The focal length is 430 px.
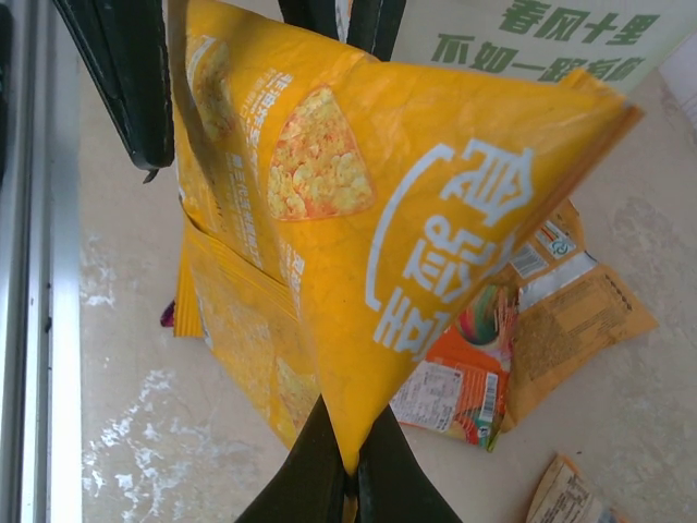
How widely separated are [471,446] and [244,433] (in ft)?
0.580

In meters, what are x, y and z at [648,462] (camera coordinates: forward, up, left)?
(0.358, -0.171, -0.254)

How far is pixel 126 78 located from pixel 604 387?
0.433 m

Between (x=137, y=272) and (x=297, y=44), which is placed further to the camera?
(x=137, y=272)

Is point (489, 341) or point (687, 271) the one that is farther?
point (687, 271)

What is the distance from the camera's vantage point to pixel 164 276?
350 millimetres

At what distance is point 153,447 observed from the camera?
0.988ft

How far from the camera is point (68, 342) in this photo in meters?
0.320

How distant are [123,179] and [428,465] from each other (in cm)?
35.0

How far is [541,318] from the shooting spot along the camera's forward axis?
35.6 cm

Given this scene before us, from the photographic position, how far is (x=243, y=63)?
7.5 cm

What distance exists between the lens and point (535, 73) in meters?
0.246

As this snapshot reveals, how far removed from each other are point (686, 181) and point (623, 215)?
0.374ft

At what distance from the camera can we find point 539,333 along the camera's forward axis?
0.352 meters

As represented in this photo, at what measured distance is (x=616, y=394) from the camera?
14.85 inches

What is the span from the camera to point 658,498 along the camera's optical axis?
348 millimetres

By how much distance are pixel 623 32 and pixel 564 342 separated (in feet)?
0.748

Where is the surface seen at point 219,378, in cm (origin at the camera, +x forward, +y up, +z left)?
(32.7, -9.1, 9.7)

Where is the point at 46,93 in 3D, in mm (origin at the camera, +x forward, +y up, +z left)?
(402, 157, 283)

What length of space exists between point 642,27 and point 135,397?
0.392 m

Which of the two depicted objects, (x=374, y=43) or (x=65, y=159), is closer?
(x=374, y=43)

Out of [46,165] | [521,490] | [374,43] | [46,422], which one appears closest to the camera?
[374,43]

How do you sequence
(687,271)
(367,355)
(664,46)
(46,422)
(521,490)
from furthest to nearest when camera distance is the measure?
(687,271) > (521,490) > (46,422) > (664,46) > (367,355)
